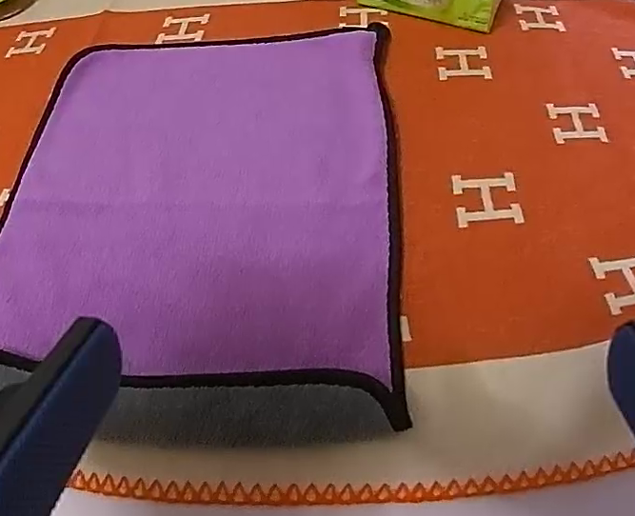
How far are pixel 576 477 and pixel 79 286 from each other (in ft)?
1.067

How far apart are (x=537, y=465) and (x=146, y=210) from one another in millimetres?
300

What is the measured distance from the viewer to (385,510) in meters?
0.289

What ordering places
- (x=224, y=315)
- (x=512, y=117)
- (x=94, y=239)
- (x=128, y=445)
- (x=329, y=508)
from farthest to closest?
1. (x=512, y=117)
2. (x=94, y=239)
3. (x=224, y=315)
4. (x=128, y=445)
5. (x=329, y=508)

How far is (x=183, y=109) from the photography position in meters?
0.450

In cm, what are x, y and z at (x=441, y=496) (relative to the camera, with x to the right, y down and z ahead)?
(6.3, 13.0, 29.1)

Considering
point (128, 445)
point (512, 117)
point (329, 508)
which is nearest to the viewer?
point (329, 508)

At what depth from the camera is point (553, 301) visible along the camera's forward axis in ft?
1.140

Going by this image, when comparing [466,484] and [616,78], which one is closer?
[466,484]

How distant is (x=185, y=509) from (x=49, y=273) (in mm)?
184

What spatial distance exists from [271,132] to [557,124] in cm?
22.7

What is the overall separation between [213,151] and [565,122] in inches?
10.96

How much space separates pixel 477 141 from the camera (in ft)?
1.390

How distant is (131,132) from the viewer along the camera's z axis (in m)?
0.440

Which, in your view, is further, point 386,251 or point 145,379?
point 386,251

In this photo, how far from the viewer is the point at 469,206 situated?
0.391m

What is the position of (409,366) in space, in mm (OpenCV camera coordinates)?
(52, 64, 334)

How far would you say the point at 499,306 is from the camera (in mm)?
349

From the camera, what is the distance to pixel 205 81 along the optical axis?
467 mm

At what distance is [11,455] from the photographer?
80 mm

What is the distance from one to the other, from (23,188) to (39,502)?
0.386 metres

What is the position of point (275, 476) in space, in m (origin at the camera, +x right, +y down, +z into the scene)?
(-0.024, 0.120, 0.303)

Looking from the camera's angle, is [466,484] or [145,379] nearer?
[466,484]
